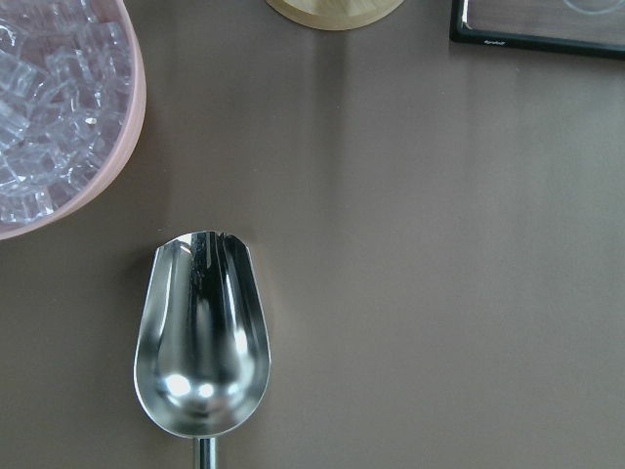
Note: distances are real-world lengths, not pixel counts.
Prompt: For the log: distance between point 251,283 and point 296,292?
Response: 4.1cm.

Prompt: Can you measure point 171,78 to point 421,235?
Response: 23.7cm.

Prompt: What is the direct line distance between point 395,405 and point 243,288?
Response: 15.8cm.

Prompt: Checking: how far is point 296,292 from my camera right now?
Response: 36.5cm.

